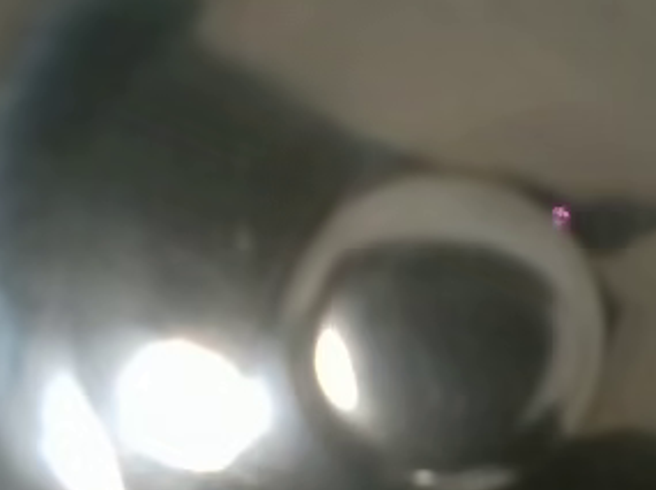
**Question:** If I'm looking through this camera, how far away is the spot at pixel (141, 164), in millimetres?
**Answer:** 162 mm

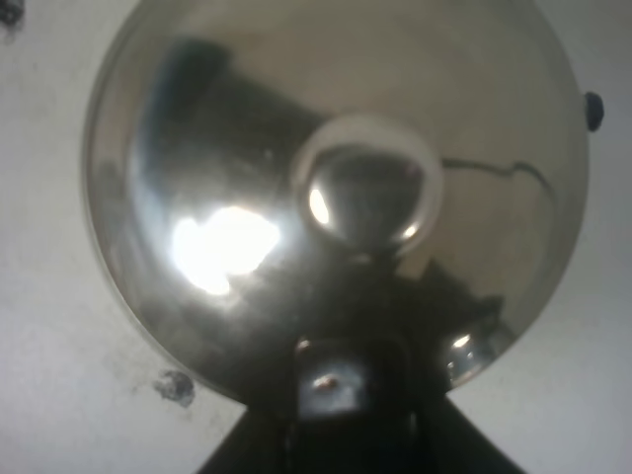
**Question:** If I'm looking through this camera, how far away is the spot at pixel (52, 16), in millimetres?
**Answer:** 167 mm

